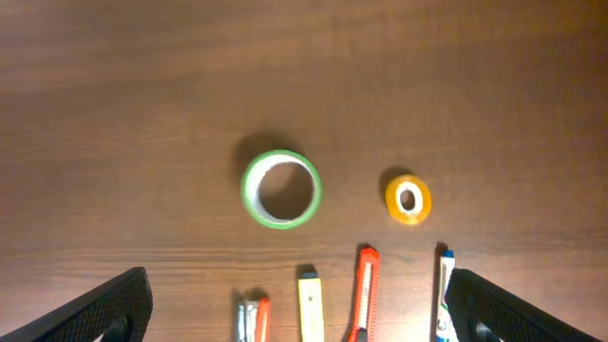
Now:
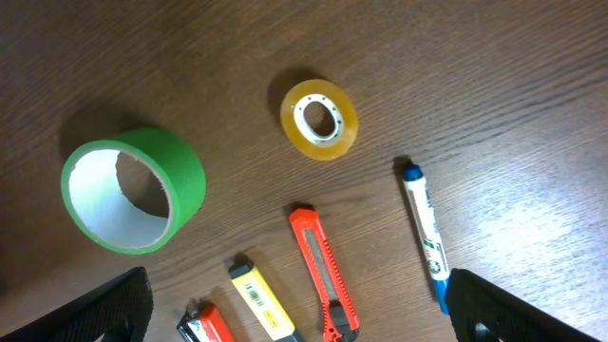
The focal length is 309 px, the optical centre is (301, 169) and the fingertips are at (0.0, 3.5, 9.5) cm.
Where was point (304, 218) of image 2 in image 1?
[371, 255]
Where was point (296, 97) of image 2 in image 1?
[402, 181]
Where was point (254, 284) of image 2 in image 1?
[314, 290]
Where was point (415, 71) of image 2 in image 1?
[465, 198]
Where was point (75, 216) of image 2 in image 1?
[245, 186]
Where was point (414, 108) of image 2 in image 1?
[459, 218]
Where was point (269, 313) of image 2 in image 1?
[313, 320]
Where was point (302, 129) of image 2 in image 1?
[397, 199]
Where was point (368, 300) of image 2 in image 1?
[384, 339]
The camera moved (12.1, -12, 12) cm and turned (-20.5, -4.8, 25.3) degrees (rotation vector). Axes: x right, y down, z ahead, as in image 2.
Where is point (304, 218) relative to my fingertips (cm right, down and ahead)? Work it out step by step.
Match in image 1: (371, 255)
Lens distortion: small
With the camera's turn undone = (371, 255) rotated by (20.5, 4.8, -25.3) degrees = (403, 102)
Parallax in y = 102 - 218 = -116 px
Pixels from centre = 102 - 169 = -67 px
Depth = (focal length * move down - pixels from centre * move ahead) / parallax = (309 * (-12) - (-67) * 12) / (-116) = (-3708 - (-804)) / (-116) = -2904 / (-116) = 25.0 cm
Right of the camera = (x - centre x) * depth / focal length = (304 - 301) * 25.0 / 309 = 0.2 cm
Down from the camera = (y - centre y) * depth / focal length = (218 - 169) * 25.0 / 309 = 4.0 cm
From the fingertips = (right, down, depth) - fingertips = (0.2, 4.0, 25.0) - (0.0, 3.5, 9.5) = (0.2, 0.5, 15.5) cm
Between the fingers? no
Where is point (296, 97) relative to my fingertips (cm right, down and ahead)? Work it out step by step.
Match in image 1: (402, 181)
Lens distortion: small
With the camera's turn undone = (402, 181) rotated by (20.5, 4.8, -25.3) degrees = (409, 12)
Parallax in x = 409 - 296 = 113 px
Pixels from centre = 409 - 301 = 108 px
Depth = (focal length * move right - pixels from centre * move ahead) / parallax = (309 * 12.1 - 108 * 12) / 113 = (3738.9 - 1296) / 113 = 2442.9 / 113 = 21.6 cm
Right of the camera = (x - centre x) * depth / focal length = (296 - 301) * 21.6 / 309 = -0.3 cm
Down from the camera = (y - centre y) * depth / focal length = (97 - 169) * 21.6 / 309 = -5.0 cm
From the fingertips = (right, down, depth) - fingertips = (-0.3, -5.0, 21.6) - (0.0, 3.5, 9.5) = (-0.3, -8.5, 12.1) cm
Between the fingers? no
